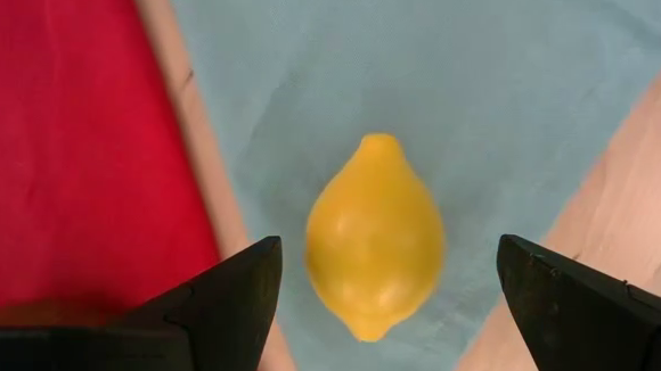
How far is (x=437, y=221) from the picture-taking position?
10.7cm

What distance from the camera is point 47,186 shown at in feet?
0.474

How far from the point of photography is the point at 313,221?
0.112 m

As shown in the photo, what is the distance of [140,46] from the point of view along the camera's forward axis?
13.4 centimetres

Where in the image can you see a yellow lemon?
(374, 239)

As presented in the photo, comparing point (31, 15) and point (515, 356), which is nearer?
point (515, 356)

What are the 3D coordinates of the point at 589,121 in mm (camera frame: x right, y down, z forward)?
(89, -22, 122)

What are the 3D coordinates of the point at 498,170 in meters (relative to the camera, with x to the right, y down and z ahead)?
(0.059, -0.005, 0.127)

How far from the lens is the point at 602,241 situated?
0.129m

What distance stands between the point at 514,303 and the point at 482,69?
7.9 cm

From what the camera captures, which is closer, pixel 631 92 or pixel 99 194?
pixel 631 92

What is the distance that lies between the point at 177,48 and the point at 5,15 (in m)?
0.062

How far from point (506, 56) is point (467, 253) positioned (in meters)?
0.070

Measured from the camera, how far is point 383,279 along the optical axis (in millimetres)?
101

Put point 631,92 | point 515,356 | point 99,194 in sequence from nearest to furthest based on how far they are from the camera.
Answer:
point 515,356, point 631,92, point 99,194

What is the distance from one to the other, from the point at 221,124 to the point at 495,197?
10.1 centimetres

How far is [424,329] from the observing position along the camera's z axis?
0.450ft

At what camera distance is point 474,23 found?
0.398 ft
